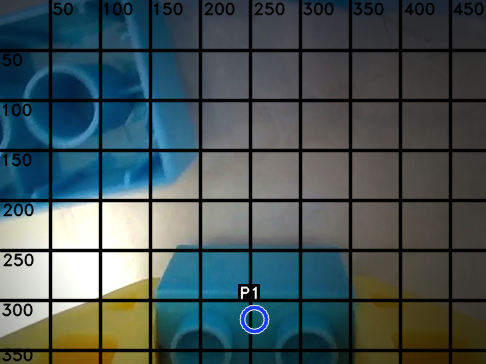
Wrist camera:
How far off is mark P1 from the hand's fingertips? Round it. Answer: It's 2cm.
